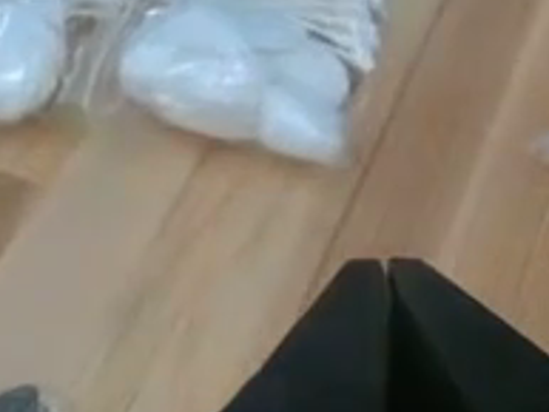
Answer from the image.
point <479, 115> depth value (cm): 30.4
point <362, 120>/point <396, 331> farther from lens: point <362, 120>
estimated depth of point <143, 342> (cm): 27.8
distance camera to point <206, 166> (cm): 30.9
